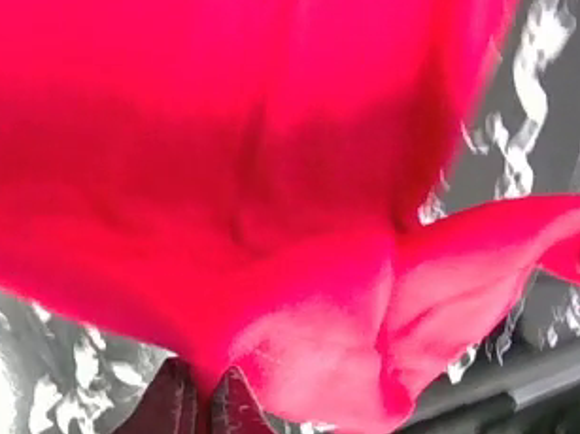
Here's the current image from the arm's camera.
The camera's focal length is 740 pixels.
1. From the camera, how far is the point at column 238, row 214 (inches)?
Approximately 9.9 in
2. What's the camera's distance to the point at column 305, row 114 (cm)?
Approximately 25.5 cm
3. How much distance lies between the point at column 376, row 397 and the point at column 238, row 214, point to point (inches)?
Approximately 3.0 in
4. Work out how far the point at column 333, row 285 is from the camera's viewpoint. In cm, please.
Approximately 18.2 cm
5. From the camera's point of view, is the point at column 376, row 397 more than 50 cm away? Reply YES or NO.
NO
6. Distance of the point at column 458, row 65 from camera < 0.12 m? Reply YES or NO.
NO
